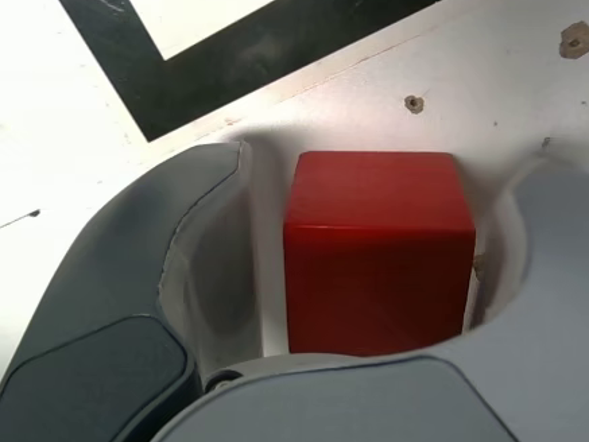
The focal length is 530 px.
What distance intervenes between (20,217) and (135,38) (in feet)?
0.26

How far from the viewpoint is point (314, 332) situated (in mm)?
127

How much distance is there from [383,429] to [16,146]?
0.15 metres

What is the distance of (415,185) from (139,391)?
8.6cm

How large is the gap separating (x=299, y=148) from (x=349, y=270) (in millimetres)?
45

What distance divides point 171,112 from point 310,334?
73 mm

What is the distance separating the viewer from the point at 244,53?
5.38 inches

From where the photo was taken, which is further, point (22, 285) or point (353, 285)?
point (22, 285)

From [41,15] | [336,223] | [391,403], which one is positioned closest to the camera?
[391,403]

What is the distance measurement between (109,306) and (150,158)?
8.8 cm

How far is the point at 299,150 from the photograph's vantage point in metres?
0.15

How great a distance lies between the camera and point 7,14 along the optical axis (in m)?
0.14

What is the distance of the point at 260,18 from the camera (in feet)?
0.43

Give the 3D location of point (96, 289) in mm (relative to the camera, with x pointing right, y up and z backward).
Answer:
(-30, -10, -79)

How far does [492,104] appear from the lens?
137 mm

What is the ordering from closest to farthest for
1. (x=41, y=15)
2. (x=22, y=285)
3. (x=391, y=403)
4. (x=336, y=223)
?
(x=391, y=403) < (x=336, y=223) < (x=41, y=15) < (x=22, y=285)

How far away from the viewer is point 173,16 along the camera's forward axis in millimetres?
134

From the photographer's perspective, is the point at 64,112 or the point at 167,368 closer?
the point at 167,368

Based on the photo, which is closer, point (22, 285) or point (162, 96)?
point (162, 96)

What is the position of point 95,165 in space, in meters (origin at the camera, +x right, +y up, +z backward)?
(-0.062, 0.017, -0.159)

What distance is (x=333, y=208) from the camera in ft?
0.40

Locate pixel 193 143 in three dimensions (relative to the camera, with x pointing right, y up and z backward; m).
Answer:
(-0.030, 0.023, -0.152)

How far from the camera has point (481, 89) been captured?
13.5 centimetres
